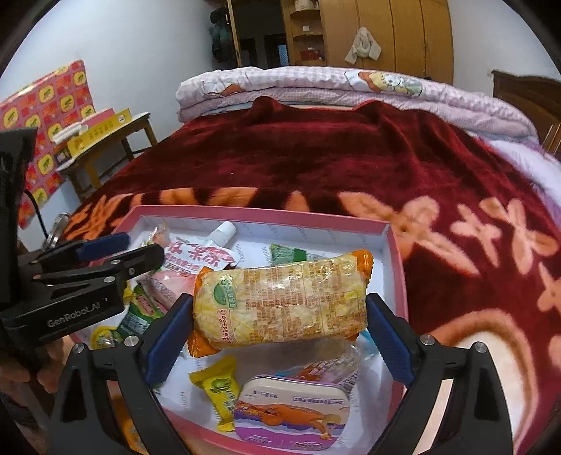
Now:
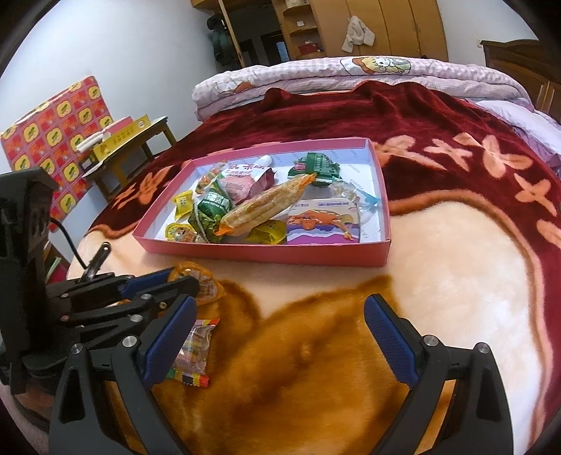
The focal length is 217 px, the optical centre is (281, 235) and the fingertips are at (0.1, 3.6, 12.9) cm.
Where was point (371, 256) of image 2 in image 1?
out of view
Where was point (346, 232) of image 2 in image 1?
[326, 433]
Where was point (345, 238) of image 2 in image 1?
[321, 439]
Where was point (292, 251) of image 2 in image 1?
[237, 443]
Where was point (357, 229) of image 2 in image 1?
[342, 428]
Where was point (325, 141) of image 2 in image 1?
[320, 216]
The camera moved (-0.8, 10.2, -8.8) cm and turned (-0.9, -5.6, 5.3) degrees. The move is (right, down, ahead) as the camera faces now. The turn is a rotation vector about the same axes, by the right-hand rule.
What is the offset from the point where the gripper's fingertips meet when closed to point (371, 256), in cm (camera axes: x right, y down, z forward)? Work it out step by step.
In image 1: out of view, so can't triangulate
Depth by eye ≈ 14.9 cm
Right of the camera ≈ 6.6 cm
Down from the camera ≈ 1.6 cm
Offset = (right, down, depth) - fingertips = (6.6, 1.6, 14.9) - (0.1, 3.6, 12.9) = (6.5, -2.0, 2.0) cm
Between the fingers? no
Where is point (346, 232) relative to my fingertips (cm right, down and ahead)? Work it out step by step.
In image 1: (326, 433)
Lens distortion: too large to triangulate
Depth by eye ≈ 16.0 cm
Right of the camera ≈ 5.0 cm
Down from the camera ≈ -0.2 cm
Offset = (right, down, depth) - fingertips = (5.0, -0.2, 16.0) - (0.1, 3.6, 12.9) = (4.9, -3.8, 3.1) cm
Between the fingers? no
